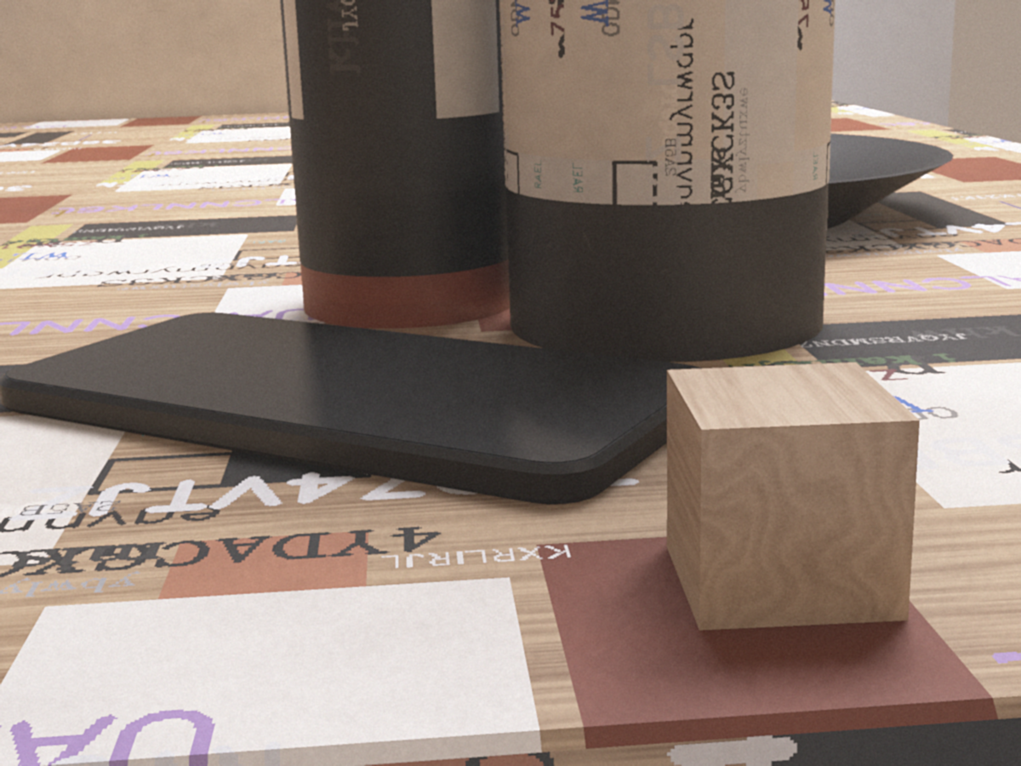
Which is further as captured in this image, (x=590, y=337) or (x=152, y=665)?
(x=590, y=337)

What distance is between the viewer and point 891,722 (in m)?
0.173

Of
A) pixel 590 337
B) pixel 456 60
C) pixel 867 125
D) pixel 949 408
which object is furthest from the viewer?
pixel 867 125

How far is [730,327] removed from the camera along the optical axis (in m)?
0.336

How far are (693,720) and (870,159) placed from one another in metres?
0.449

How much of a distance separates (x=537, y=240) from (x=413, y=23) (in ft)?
0.225

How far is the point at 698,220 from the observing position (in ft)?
1.073

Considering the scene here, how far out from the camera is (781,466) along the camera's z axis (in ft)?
0.620

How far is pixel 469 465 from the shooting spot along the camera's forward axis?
0.819 ft

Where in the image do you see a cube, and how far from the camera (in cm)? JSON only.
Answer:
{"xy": [789, 495], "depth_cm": 19.0}

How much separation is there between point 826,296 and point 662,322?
0.090m

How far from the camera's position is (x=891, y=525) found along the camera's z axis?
0.631 feet

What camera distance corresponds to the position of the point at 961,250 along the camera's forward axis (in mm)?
465

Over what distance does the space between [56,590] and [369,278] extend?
177 mm

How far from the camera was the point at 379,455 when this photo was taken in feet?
0.852

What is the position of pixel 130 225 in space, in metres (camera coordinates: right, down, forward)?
(-0.164, -0.068, 0.576)

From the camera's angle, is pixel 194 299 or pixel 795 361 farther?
pixel 194 299

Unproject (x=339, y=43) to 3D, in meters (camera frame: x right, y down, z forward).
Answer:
(-0.046, -0.092, 0.361)
